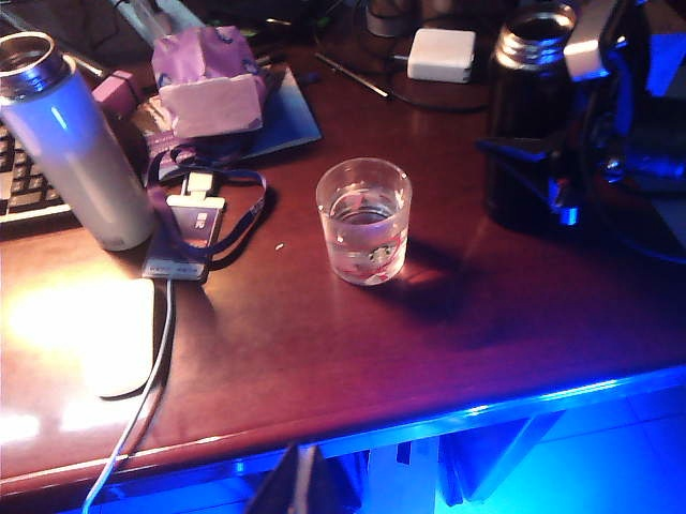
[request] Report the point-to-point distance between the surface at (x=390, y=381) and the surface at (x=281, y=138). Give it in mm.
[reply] 312
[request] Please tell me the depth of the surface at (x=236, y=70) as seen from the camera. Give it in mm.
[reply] 526
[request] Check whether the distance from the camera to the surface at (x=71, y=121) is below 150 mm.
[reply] No.
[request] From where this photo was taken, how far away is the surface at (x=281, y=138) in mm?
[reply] 561
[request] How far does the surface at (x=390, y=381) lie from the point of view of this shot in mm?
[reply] 394
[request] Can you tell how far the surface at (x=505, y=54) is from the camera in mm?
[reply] 357
